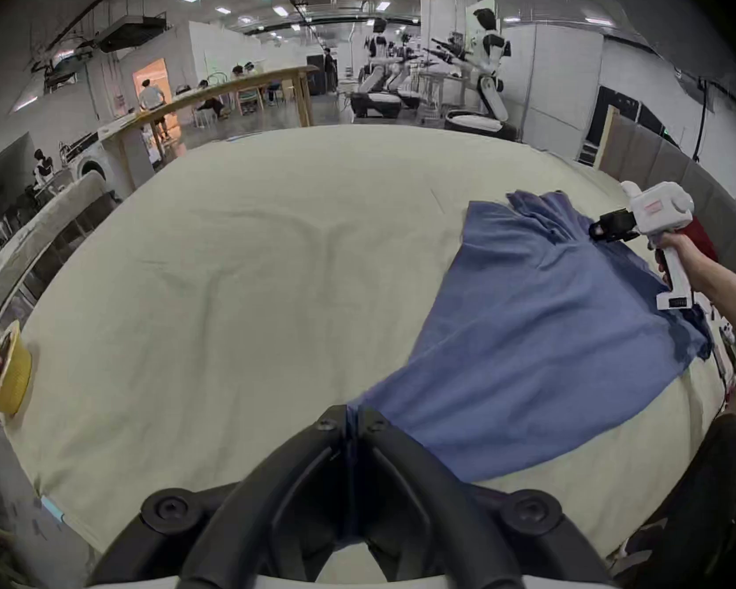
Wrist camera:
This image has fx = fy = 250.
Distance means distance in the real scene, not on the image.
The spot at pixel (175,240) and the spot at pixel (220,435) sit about 317 millimetres from each other.
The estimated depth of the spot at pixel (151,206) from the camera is 418 millimetres.
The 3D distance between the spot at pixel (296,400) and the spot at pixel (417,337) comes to 110 millimetres.
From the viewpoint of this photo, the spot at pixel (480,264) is 268 millimetres away.
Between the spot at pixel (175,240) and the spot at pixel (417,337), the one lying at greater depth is the spot at pixel (175,240).
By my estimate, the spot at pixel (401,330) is 212 millimetres from the camera.
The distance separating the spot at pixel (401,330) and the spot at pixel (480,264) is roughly 132 millimetres.
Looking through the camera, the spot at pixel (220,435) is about 144 millimetres away.
